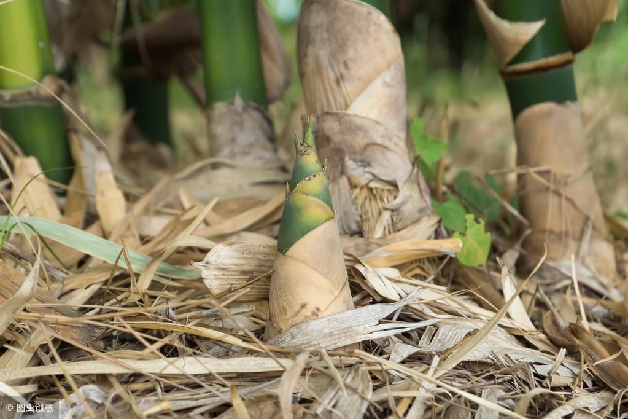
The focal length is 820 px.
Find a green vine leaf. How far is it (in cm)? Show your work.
Pixel: (426, 148)
Edges: (416, 117), (435, 176)
Span in the image = sqrt((435 - 416)^2 + (176 - 117)^2) = 62 px
True span: about 8.0 cm
Distance = focal length * true span / span in the image = 820 * 8.0 / 62 = 105.8 cm
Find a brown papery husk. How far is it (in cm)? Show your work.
Pixel: (560, 187)
Edges: (539, 104), (606, 279)
Span in the image = sqrt((606 - 539)^2 + (279 - 104)^2) = 187 px
True span: about 24.8 cm
Distance = focal length * true span / span in the image = 820 * 24.8 / 187 = 108.7 cm
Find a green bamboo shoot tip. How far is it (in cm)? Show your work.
Pixel: (304, 194)
Edges: (287, 250), (310, 121)
Span in the image = sqrt((310 - 287)^2 + (250 - 121)^2) = 131 px
True span: about 13.4 cm
Distance = focal length * true span / span in the image = 820 * 13.4 / 131 = 83.9 cm
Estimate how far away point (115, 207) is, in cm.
108.7
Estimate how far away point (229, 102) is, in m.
1.167
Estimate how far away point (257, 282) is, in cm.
91.6
